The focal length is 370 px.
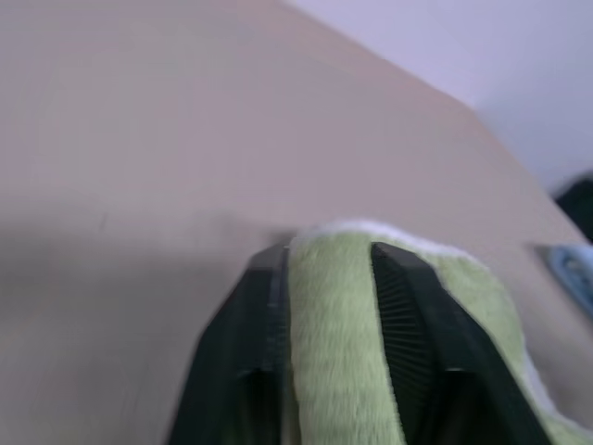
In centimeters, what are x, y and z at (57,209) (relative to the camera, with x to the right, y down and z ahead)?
(-10.0, -0.6, 15.2)

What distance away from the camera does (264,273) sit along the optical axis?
0.257ft

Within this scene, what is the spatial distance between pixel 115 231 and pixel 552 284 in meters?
0.491

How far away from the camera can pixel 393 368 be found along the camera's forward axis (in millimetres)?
77

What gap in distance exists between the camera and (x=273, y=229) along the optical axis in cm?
21.8

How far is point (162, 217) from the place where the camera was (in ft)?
0.588

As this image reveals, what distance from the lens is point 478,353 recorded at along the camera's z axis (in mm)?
62

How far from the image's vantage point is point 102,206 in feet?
0.539

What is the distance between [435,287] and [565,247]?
1.614 ft

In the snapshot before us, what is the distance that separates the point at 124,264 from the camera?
0.152 metres

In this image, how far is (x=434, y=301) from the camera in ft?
0.231

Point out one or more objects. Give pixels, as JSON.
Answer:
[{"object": "towel", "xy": [482, 307]}]

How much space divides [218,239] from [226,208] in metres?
0.026

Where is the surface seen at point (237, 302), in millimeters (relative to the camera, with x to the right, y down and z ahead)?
(-11, 15, 71)

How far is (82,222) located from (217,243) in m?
0.061
